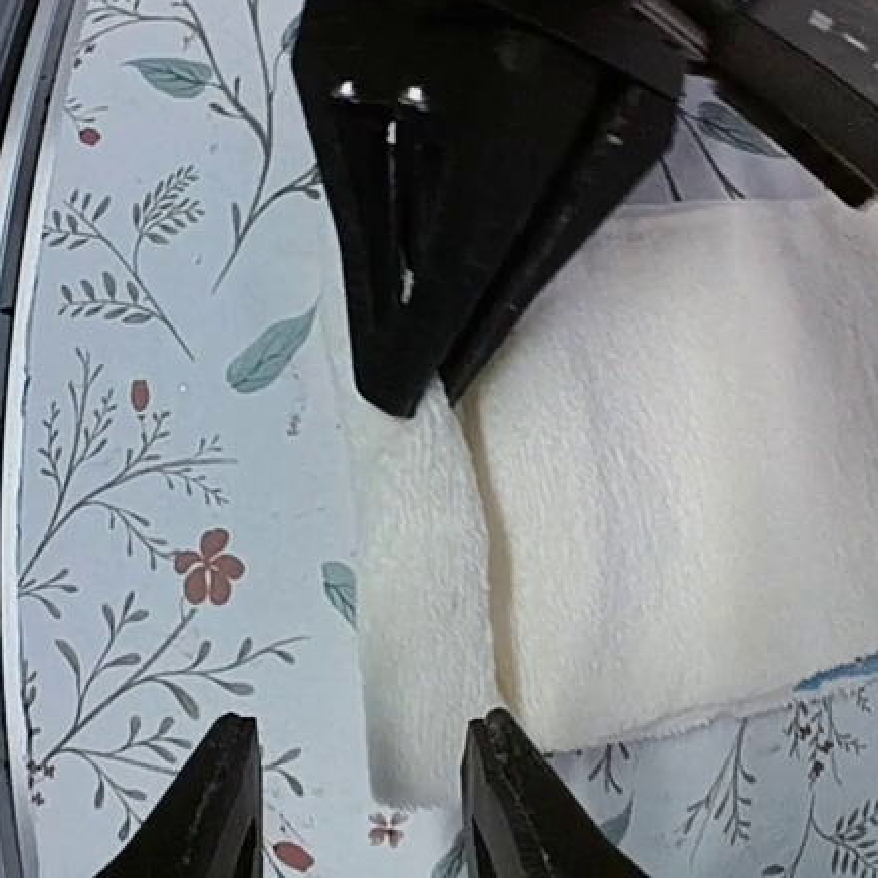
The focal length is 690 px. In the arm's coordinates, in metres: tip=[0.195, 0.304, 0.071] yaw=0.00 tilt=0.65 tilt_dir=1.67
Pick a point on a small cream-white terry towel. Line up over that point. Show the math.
Small cream-white terry towel: at (704, 491)
Going straight down, the gripper lands at: (374, 691)
Offset right in the picture ≈ 0.082 m
Offset up in the picture ≈ 0.038 m
Picture right, in the arm's axes = (cos(yaw), sin(yaw)) = (cos(0.00), sin(0.00)) = (1.000, 0.000)
Picture up, in the arm's axes = (-sin(yaw), cos(yaw)) = (0.000, 1.000)
Move = offset right · picture right + offset up · picture up = 0.082 · (1.000, 0.000) + 0.038 · (0.000, 1.000) = (0.082, 0.038) m
Target = tip + move = (0.195, 0.304) + (0.082, 0.038) = (0.277, 0.342) m
Length of the move = √(0.082² + 0.038²) = 0.090 m
Lined up to begin with (within 0.02 m)? 0.090 ≥ 0.02, so no
